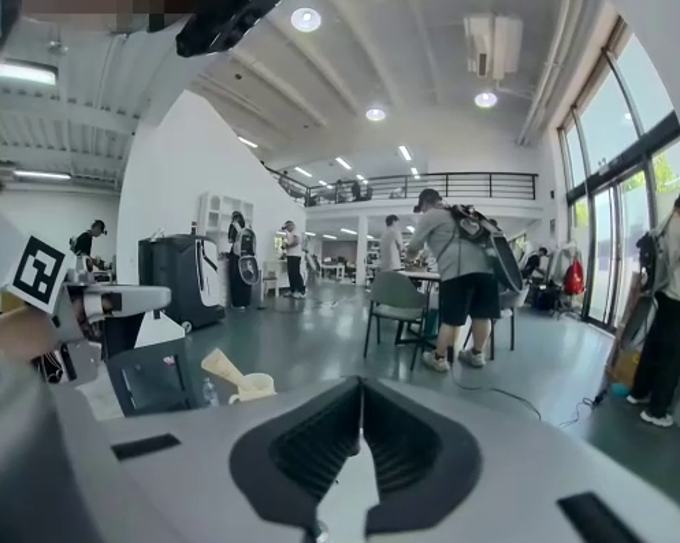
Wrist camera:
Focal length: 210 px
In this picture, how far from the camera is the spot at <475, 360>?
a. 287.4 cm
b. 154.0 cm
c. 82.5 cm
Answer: b
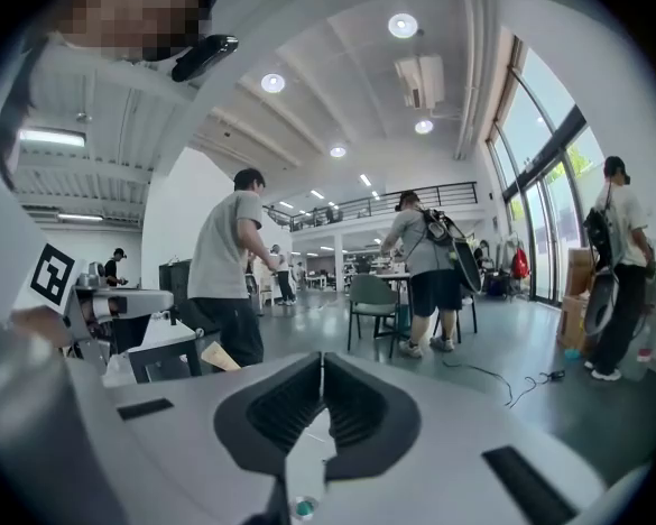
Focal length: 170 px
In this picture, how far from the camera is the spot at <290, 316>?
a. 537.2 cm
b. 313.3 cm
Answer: b
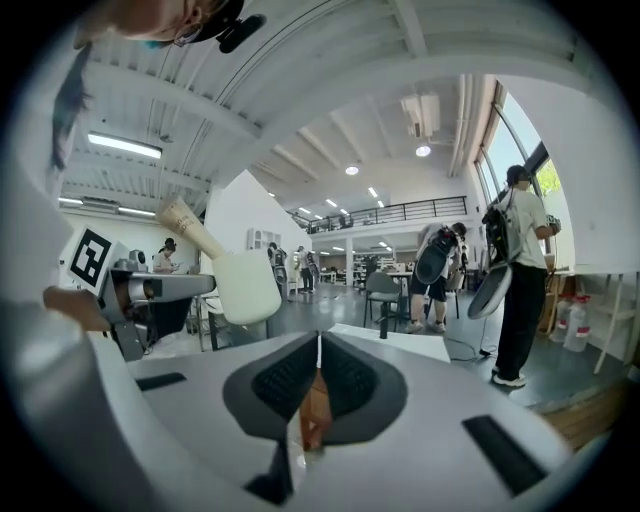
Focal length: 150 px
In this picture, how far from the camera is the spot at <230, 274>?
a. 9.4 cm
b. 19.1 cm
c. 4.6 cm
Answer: b
